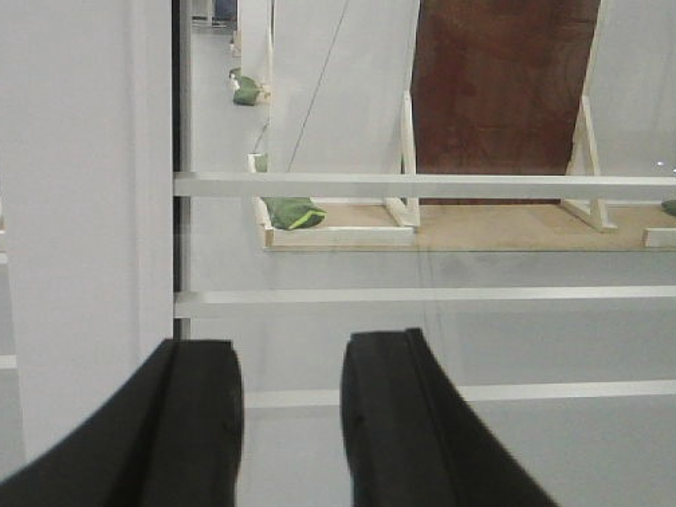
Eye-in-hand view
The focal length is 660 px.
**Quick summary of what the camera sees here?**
Two dark gripper fingers point toward white horizontal rails, with a dark reddish-brown panel, pale wooden supports and green bag-like items behind them.

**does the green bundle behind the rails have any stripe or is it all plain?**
it has a light yellowish-green stripe

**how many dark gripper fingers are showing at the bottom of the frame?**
two

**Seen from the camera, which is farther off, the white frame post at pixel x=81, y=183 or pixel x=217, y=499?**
It would be the white frame post at pixel x=81, y=183.

